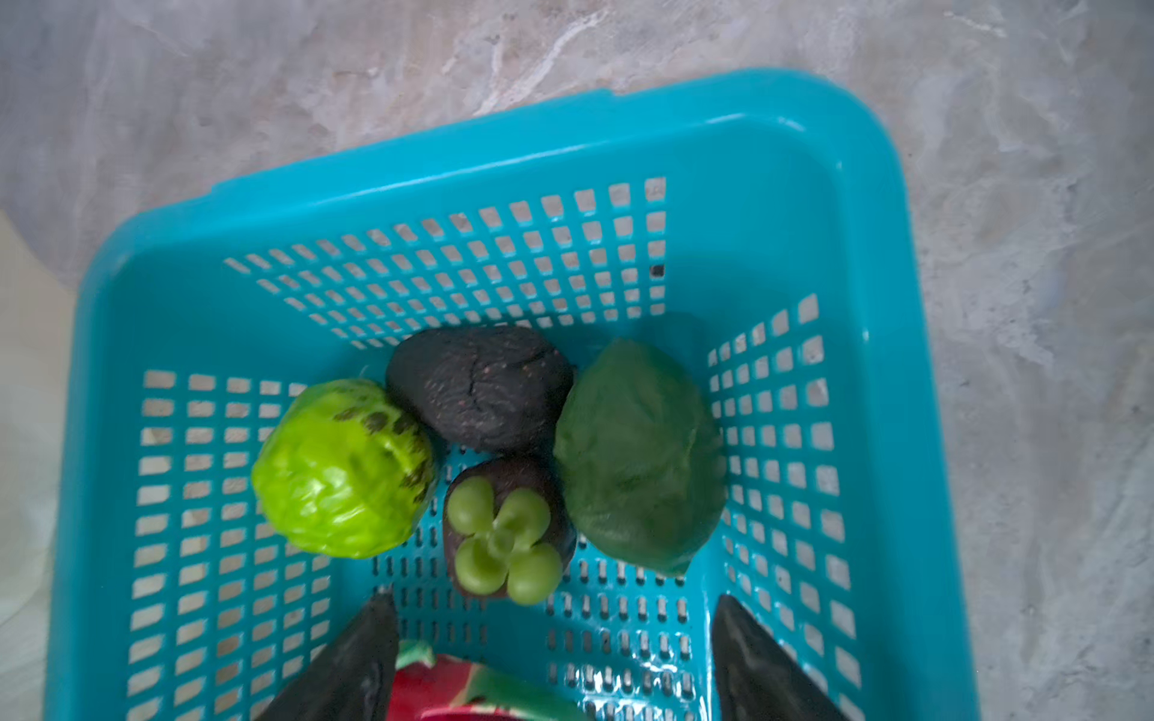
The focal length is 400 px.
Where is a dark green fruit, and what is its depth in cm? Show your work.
Pixel: (641, 456)
Edge pixels: (608, 555), (677, 362)
Apparent size = √((677 - 608)² + (555 - 362)²) = 205 px
Real size ≈ 7.2 cm
Distance from the camera = focal length × real size / apparent size = 400 × 7.2 / 205 = 14.0 cm
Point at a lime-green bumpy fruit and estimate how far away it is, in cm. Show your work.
Pixel: (344, 467)
Edge pixels: (279, 424), (416, 522)
Apparent size = √((416 - 279)² + (522 - 424)²) = 168 px
Real size ≈ 6.8 cm
Distance from the camera = focal length × real size / apparent size = 400 × 6.8 / 168 = 16.2 cm
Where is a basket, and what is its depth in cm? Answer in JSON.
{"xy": [499, 157], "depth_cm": 11.4}
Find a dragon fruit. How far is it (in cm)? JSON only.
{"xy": [461, 687], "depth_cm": 15.3}
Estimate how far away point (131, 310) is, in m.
0.155
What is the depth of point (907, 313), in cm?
8.7
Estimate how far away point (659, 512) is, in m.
0.137
